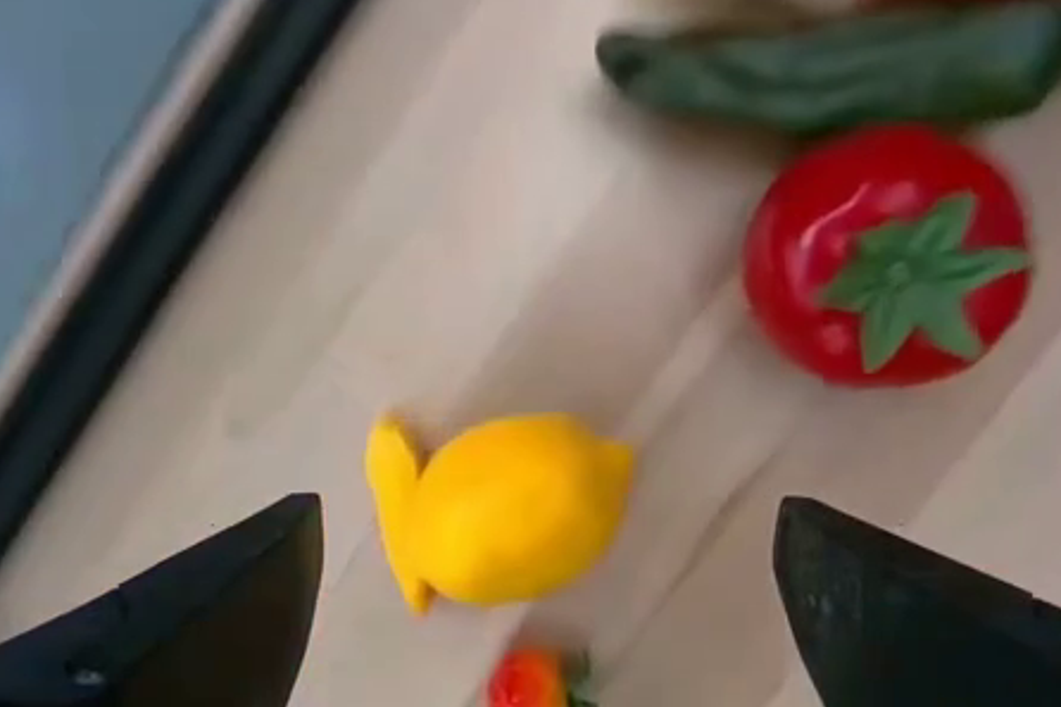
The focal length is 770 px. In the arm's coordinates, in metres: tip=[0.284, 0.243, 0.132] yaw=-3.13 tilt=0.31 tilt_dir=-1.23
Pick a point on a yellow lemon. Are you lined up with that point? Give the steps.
Yellow lemon: pixel (498, 515)
Spot straight below the gripper: (564, 438)
Error right in the image: about -0.018 m
Error up in the image: about -0.021 m
Image right, in the arm's axes = (cos(yaw), sin(yaw)) = (cos(-3.13), sin(-3.13)) = (-1.000, -0.012)
Image up, in the arm's axes = (-sin(yaw), cos(yaw)) = (0.012, -1.000)
Move = error right * image right + error up * image up = -0.018 * (-1.000, -0.012) + (-0.021) * (0.012, -1.000) = (0.018, 0.021) m
Target = tip + move = (0.284, 0.243) + (0.018, 0.021) = (0.302, 0.264) m
Distance to move = sqrt(0.018^2 + 0.021^2) = 0.028 m
Lined up (within 0.02 m)? 0.028 >= 0.02, so no
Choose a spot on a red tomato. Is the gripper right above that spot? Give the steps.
Red tomato: pixel (890, 208)
Spot straight below the gripper: (564, 438)
Error right in the image: about 0.079 m
Error up in the image: about 0.058 m
Image right, in the arm's axes = (cos(yaw), sin(yaw)) = (cos(-3.13), sin(-3.13)) = (-1.000, -0.012)
Image up, in the arm's axes = (-sin(yaw), cos(yaw)) = (0.012, -1.000)
Move = error right * image right + error up * image up = 0.079 * (-1.000, -0.012) + 0.058 * (0.012, -1.000) = (-0.078, -0.059) m
Target = tip + move = (0.284, 0.243) + (-0.078, -0.059) = (0.206, 0.184) m
Distance to move = sqrt((-0.078)^2 + (-0.059)^2) = 0.098 m
Lined up (within 0.02 m)? 0.098 >= 0.02, so no
